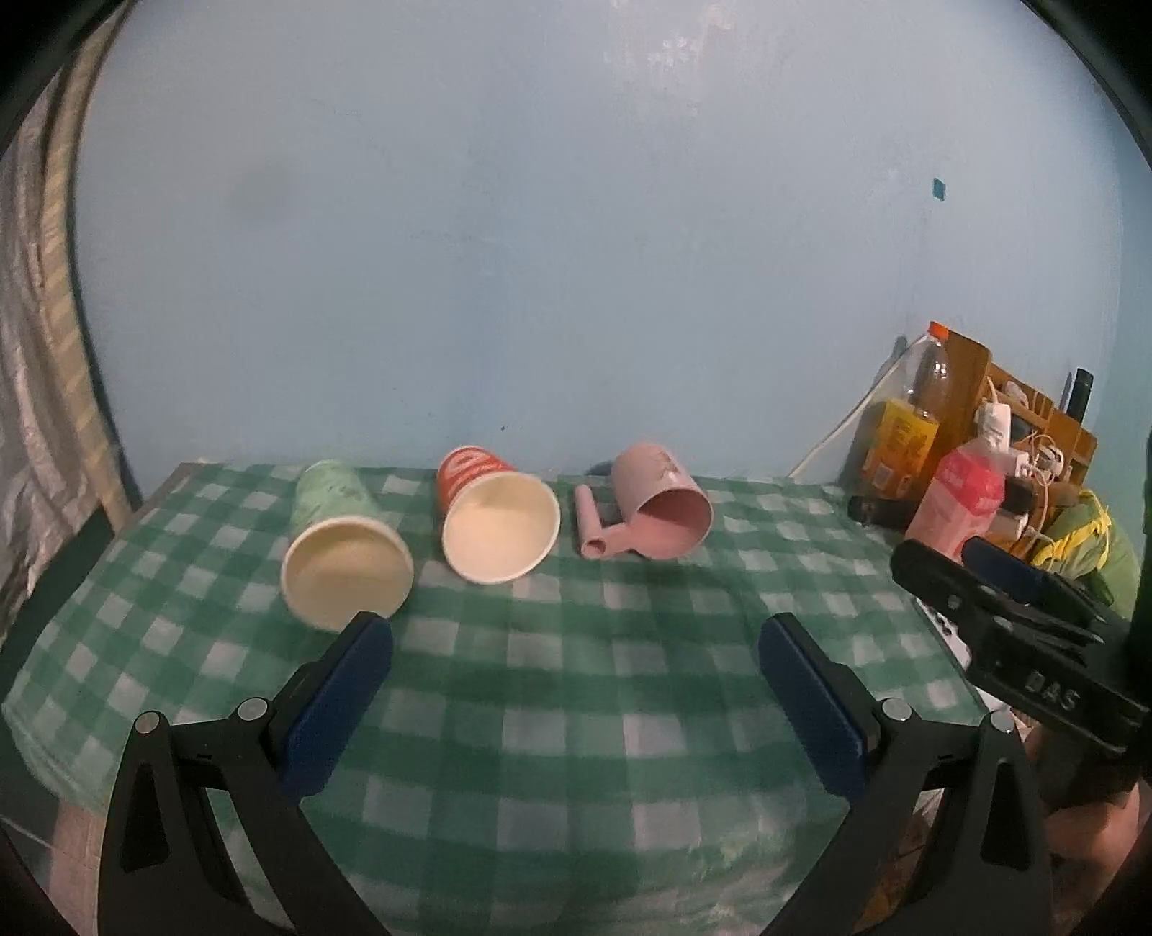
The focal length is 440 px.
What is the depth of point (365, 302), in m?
0.362
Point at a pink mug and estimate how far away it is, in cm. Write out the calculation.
Location: (666, 508)
Edges: (575, 501), (709, 501)
Span in pixels = 709 - 575 = 134 px
Actual span: about 12.3 cm
Distance from the camera = focal length * actual span / span in pixels = 440 * 12.3 / 134 = 40.4 cm
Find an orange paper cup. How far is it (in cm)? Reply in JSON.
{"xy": [502, 515], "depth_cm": 35.0}
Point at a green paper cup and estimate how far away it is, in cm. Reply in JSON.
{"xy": [345, 564], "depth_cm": 28.8}
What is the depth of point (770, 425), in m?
0.502
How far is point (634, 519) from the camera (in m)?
0.394
